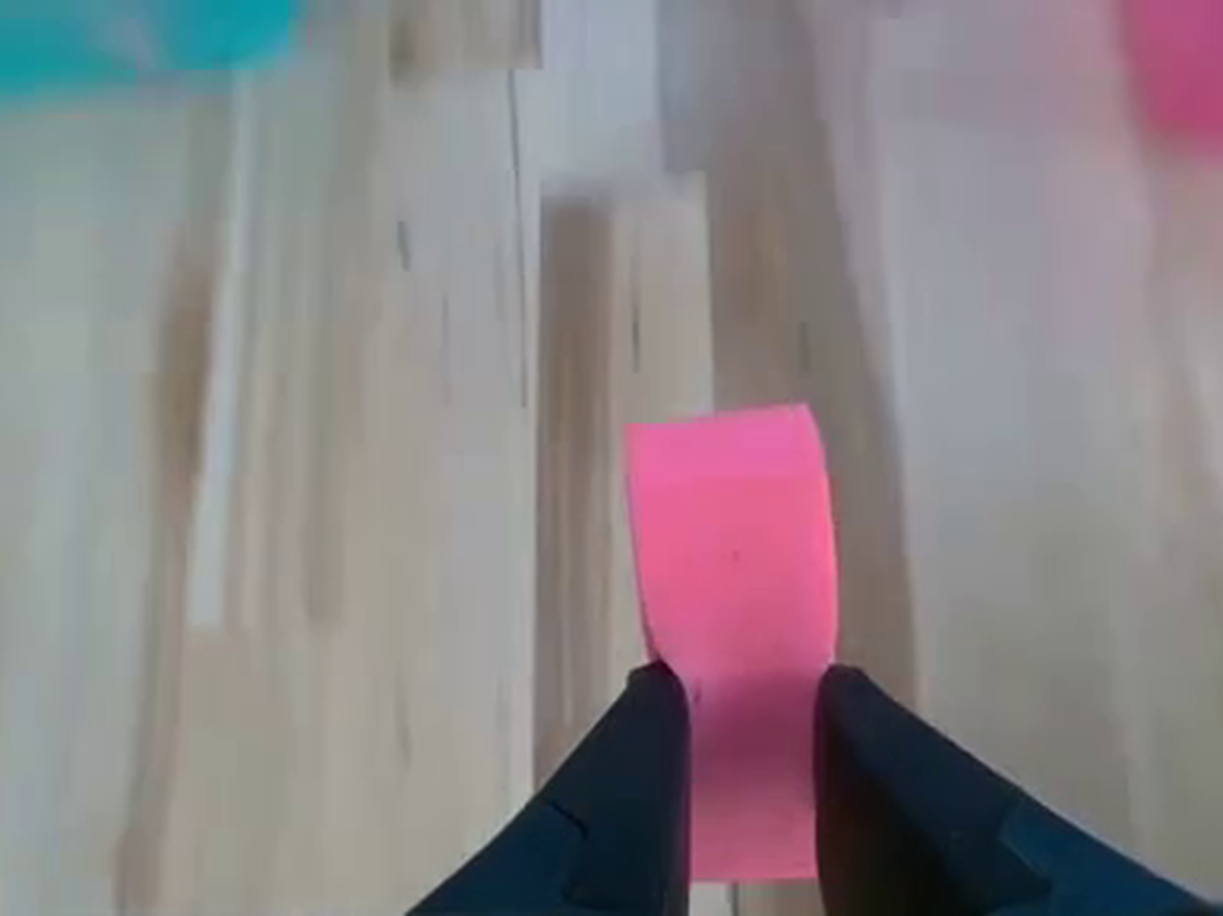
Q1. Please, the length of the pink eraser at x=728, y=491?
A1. Approximately 0.046 m.

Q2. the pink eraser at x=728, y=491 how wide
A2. About 0.017 m across.

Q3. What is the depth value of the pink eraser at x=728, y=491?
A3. Maybe 0.098 m.

